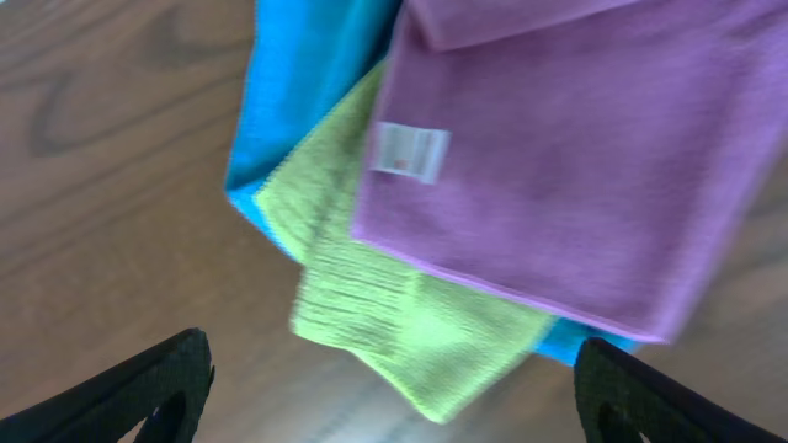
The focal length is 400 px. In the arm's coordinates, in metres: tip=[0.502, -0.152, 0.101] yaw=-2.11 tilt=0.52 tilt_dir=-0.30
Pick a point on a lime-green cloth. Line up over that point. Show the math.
Lime-green cloth: pixel (441, 336)
Going straight down, the gripper lands at: (415, 313)
Gap right in the picture ≈ 0.011 m
Gap up in the picture ≈ -0.011 m
Picture right, in the arm's axes = (cos(yaw), sin(yaw)) = (cos(-2.11), sin(-2.11)) = (-0.513, -0.858)
Picture up, in the arm's axes = (-sin(yaw), cos(yaw)) = (0.858, -0.513)
Move = gap right × picture right + gap up × picture up = 0.011 × (-0.513, -0.858) + (-0.011) × (0.858, -0.513) = (-0.015, -0.004) m
New position = tip + move = (0.502, -0.152) + (-0.015, -0.004) = (0.487, -0.156) m
Length of the move = √((-0.015)² + (-0.004)²) = 0.016 m
Lined up before the move (within 0.02 m)? 0.016 < 0.02, so yes
